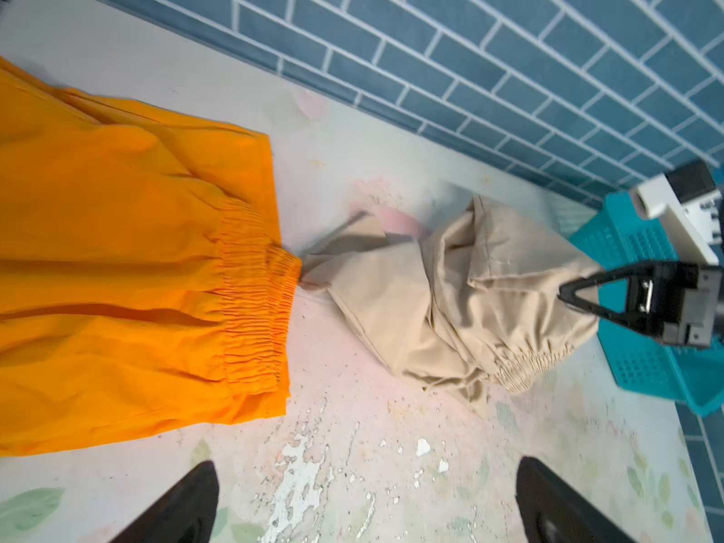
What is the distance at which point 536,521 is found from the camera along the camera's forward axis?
7.5 centimetres

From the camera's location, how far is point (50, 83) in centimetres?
33.5

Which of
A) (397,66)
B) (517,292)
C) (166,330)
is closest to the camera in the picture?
(166,330)

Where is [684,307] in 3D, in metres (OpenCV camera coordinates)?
(0.268, 0.028, 0.246)

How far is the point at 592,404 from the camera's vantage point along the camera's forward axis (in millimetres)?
522

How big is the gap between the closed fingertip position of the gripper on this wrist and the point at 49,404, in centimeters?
24.5

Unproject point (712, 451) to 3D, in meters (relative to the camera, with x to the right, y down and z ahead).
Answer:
(0.717, 0.343, 0.585)

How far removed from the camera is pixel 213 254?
29.5 cm

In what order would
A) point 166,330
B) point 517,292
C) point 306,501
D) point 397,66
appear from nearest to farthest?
point 166,330, point 306,501, point 517,292, point 397,66

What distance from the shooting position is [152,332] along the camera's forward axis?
0.247 metres

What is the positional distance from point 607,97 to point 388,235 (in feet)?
1.319

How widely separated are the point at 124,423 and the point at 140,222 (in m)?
0.156

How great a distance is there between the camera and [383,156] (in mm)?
499

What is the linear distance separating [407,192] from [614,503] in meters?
0.585

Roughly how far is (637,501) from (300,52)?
86.3cm

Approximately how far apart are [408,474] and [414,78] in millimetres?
508

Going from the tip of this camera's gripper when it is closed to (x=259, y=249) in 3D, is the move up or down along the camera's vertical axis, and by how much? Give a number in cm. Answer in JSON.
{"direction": "up", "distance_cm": 7.6}

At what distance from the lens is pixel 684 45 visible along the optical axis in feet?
1.358

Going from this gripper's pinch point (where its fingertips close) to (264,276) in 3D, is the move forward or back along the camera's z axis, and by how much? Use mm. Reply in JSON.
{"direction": "forward", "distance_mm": 219}

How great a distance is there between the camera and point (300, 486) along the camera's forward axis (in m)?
0.298

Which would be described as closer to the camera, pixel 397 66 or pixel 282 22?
pixel 282 22

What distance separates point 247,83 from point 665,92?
2.026 feet

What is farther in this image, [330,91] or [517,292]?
[330,91]

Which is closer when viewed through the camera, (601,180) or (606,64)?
(606,64)

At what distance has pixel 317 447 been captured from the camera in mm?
317

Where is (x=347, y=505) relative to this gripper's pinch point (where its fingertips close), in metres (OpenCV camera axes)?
(-0.016, 0.176, 0.219)

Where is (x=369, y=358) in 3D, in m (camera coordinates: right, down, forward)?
(0.010, 0.102, 0.372)
